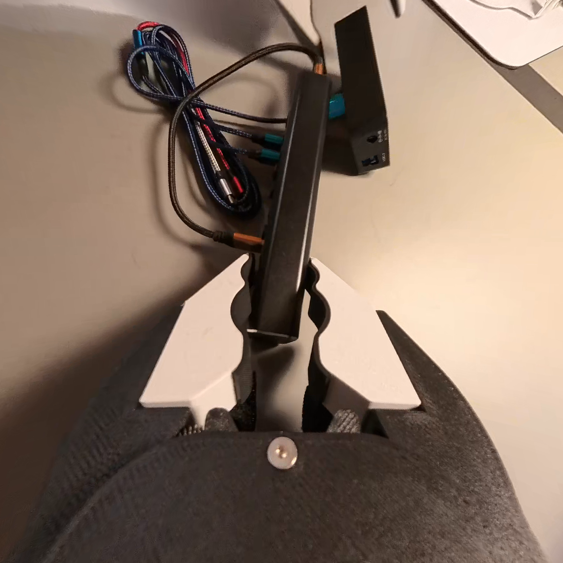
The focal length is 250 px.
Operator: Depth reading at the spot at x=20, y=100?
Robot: Around 0.183 meters.
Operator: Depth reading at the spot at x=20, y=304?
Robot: Around 0.146 meters.
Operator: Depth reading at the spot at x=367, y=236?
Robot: Around 0.188 meters.
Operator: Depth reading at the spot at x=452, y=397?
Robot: Around 0.066 meters.
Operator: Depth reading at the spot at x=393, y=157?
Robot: Around 0.213 meters.
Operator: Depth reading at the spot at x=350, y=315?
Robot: Around 0.093 meters.
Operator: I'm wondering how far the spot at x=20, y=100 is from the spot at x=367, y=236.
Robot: That's roughly 0.273 meters.
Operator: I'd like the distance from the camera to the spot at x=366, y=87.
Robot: I'd estimate 0.166 meters.
